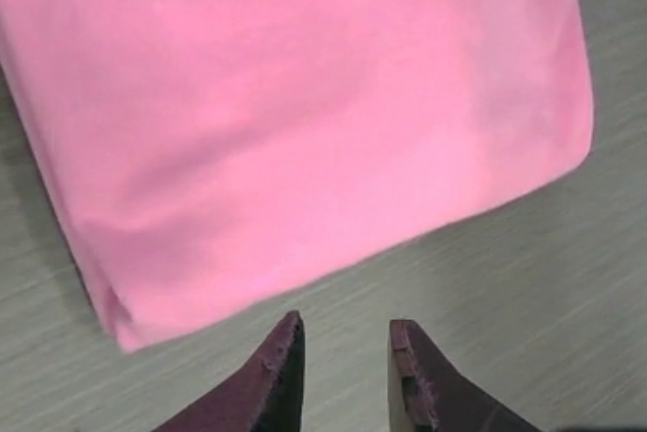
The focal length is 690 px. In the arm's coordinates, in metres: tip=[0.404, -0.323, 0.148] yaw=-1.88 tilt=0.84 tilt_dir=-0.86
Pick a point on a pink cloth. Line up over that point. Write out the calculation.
Pink cloth: pixel (290, 43)
Where the gripper would land: (200, 243)
Gap right in the image ≈ 0.034 m
Gap up in the image ≈ 0.068 m
Image right, in the arm's axes = (cos(yaw), sin(yaw)) = (cos(-1.88), sin(-1.88)) = (-0.304, -0.953)
Image up, in the arm's axes = (-sin(yaw), cos(yaw)) = (0.953, -0.304)
Move = gap right * image right + gap up * image up = 0.034 * (-0.304, -0.953) + 0.068 * (0.953, -0.304) = (0.054, -0.053) m
New position = tip + move = (0.404, -0.323) + (0.054, -0.053) = (0.458, -0.376) m
Length of the move = sqrt(0.054^2 + (-0.053)^2) = 0.076 m
Lined up to begin with (within 0.02 m)? 0.076 >= 0.02, so no
